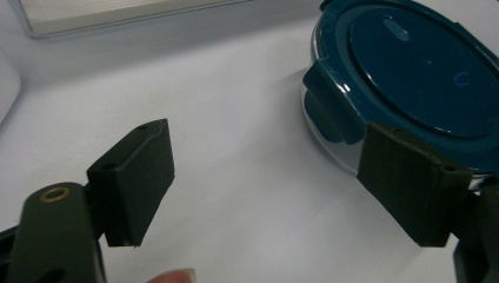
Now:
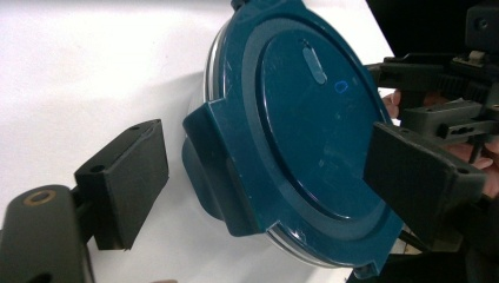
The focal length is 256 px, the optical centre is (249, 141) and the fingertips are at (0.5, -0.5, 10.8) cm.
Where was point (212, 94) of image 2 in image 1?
[318, 56]
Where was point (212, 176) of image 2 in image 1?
[330, 108]
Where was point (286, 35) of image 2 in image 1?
[366, 15]
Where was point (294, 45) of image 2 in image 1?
[375, 19]
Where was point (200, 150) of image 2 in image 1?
[317, 93]
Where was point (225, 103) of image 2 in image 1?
[328, 59]
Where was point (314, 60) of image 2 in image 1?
[395, 26]
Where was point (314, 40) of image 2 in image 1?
[392, 12]
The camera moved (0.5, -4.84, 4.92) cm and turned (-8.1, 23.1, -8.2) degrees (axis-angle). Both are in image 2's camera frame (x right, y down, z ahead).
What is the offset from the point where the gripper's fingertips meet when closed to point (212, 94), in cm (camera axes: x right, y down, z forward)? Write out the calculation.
Match in image 1: (318, 56)
Lens distortion: small
Without the rotation = (318, 56) rotated by (8.1, -23.1, 8.2) degrees = (228, 21)
Parallax in y = 21 - 94 = -73 px
Pixels from centre = 21 - 141 = -120 px
Depth = (focal length · move down - pixels from centre · move ahead) / parallax = (256 · (-4.84) - (-120) · 4.92) / (-73) = (-1239.04 - (-590.4)) / (-73) = -648.64 / (-73) = 8.9 cm
Right of the camera = (x - centre x) · depth / focal length = (212 - 249) · 8.9 / 256 = -1.3 cm
Down from the camera = (y - centre y) · depth / focal length = (94 - 141) · 8.9 / 256 = -1.6 cm
Offset = (right, down, depth) - fingertips = (-1.3, -1.6, 8.9) - (0.5, -0.5, 10.8) = (-1.8, -1.1, -1.9) cm
Between the fingers? maybe
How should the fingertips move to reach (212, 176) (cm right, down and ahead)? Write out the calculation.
Match in image 1: (330, 108)
Lens distortion: small
Without the rotation = (330, 108) rotated by (8.1, -23.1, 8.2) degrees = (231, 77)
Parallax in y = 77 - 176 = -99 px
Pixels from centre = 77 - 141 = -64 px
Depth = (focal length · move down - pixels from centre · move ahead) / parallax = (256 · (-4.84) - (-64) · 4.92) / (-99) = (-1239.04 - (-314.88)) / (-99) = -924.16 / (-99) = 9.3 cm
Right of the camera = (x - centre x) · depth / focal length = (212 - 249) · 9.3 / 256 = -1.3 cm
Down from the camera = (y - centre y) · depth / focal length = (176 - 141) · 9.3 / 256 = 1.3 cm
Offset = (right, down, depth) - fingertips = (-1.3, 1.3, 9.3) - (0.5, -0.5, 10.8) = (-1.8, 1.8, -1.5) cm
Between the fingers? maybe
